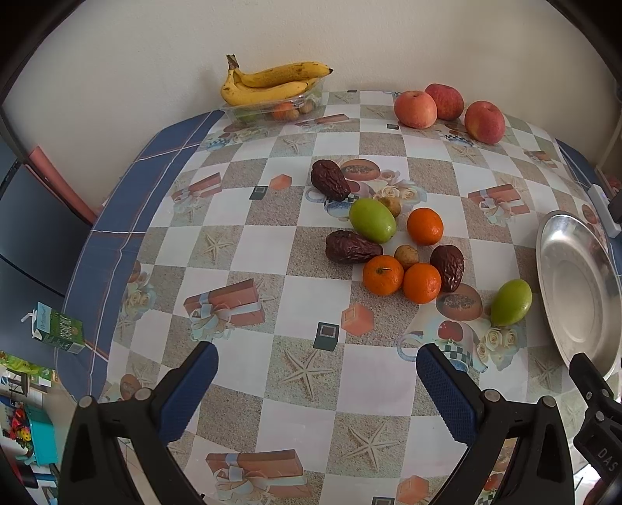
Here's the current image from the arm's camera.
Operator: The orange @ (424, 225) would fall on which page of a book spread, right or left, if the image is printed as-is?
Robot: right
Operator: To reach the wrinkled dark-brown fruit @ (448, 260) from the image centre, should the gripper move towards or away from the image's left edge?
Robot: away from
